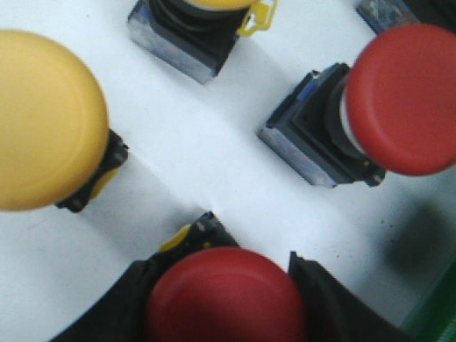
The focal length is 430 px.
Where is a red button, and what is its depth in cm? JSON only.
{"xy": [416, 92], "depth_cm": 10.6}
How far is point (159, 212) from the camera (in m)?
0.17
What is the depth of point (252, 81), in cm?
17.6
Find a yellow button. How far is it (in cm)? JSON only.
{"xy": [24, 113], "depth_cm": 8.9}
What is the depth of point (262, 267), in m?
0.10
